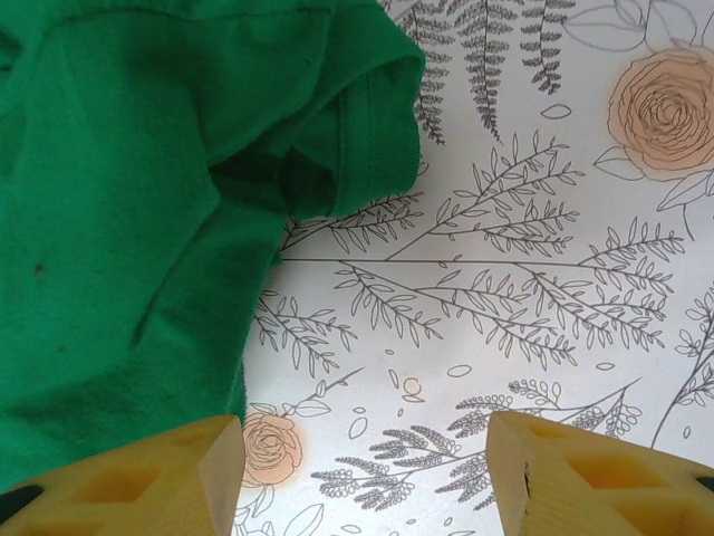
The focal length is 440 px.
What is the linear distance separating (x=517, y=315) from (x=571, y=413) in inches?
1.47

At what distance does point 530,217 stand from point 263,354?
0.10m

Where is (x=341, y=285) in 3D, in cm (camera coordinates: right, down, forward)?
(-0.6, 0.6, 14.7)

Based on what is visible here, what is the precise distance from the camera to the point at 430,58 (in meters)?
0.14

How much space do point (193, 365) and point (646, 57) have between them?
167 millimetres

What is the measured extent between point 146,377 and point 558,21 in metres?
0.17

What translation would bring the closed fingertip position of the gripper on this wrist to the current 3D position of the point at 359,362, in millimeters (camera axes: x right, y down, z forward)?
(-1, -4, 54)

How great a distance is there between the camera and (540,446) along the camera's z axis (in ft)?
0.24

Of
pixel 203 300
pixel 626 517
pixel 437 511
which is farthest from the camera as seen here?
pixel 437 511

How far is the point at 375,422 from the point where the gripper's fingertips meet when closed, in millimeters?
58

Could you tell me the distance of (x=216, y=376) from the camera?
12.4 cm

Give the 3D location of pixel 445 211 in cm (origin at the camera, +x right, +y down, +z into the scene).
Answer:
(2.8, -1.8, 14.3)

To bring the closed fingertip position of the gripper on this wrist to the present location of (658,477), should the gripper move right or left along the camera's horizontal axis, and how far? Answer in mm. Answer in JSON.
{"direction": "right", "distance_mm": 43}

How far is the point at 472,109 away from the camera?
14.1 cm

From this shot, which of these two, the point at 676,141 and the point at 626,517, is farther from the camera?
the point at 676,141

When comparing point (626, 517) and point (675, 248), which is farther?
point (675, 248)

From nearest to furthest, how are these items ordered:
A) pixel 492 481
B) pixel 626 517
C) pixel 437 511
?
pixel 626 517 < pixel 492 481 < pixel 437 511

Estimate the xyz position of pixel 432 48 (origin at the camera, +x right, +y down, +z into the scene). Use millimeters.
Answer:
(24, -72, 141)

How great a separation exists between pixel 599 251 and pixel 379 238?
71 mm

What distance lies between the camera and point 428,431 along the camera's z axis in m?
0.15

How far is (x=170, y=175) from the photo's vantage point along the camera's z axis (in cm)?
10.6

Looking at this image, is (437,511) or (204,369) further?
(437,511)

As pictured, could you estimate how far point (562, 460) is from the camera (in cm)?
6.9

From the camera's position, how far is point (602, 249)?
0.14m

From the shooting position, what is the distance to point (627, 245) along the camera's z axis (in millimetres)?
139

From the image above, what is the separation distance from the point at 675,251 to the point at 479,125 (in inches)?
2.95

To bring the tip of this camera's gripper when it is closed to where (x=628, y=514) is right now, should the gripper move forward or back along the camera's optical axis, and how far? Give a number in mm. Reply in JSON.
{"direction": "back", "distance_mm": 34}
